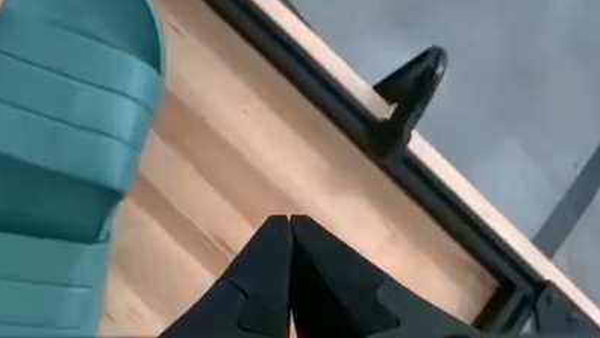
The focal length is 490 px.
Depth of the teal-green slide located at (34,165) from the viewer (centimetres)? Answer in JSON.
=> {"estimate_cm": 25.0}
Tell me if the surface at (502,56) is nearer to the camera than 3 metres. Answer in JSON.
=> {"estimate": true}
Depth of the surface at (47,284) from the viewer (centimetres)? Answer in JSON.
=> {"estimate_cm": 25.9}
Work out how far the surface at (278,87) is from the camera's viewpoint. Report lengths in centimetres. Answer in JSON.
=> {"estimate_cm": 37.5}
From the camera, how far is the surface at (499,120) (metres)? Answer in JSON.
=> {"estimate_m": 1.307}
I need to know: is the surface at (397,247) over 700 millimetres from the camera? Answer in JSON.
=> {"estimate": false}
